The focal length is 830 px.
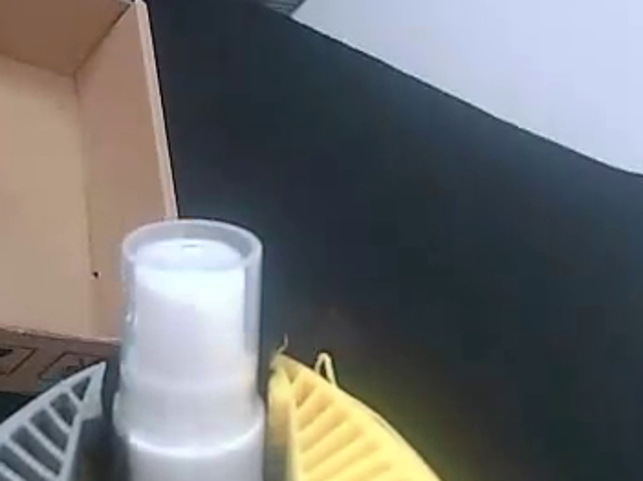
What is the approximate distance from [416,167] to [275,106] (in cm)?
10.6

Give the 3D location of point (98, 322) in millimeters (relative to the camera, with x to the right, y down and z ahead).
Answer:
(-86, 32, 315)

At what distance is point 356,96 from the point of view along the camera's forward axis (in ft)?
1.696

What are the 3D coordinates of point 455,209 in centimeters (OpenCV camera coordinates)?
(8.1, -1.9, 52.2)

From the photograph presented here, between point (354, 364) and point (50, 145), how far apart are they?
0.172 meters

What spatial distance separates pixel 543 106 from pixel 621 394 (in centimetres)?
39.1

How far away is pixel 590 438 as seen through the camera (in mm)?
486

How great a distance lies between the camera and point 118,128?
338mm

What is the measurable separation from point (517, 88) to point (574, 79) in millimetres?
68

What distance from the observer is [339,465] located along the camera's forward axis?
103 millimetres

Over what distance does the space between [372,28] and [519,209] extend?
59.2cm

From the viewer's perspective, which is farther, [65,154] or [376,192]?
[376,192]

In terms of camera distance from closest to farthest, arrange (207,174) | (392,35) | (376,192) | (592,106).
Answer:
(207,174), (376,192), (592,106), (392,35)

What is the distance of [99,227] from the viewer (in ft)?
1.091

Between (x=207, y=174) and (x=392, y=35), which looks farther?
(x=392, y=35)

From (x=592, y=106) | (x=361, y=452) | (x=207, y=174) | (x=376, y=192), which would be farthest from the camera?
(x=592, y=106)

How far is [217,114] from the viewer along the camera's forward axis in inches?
16.77

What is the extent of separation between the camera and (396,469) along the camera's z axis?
10.1 centimetres

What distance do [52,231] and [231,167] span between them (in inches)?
4.42

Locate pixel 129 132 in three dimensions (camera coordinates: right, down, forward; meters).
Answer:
(-0.077, -0.044, 0.330)

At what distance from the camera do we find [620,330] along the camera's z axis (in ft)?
1.873

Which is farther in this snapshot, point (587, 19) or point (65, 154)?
point (587, 19)

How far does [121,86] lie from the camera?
34.2cm
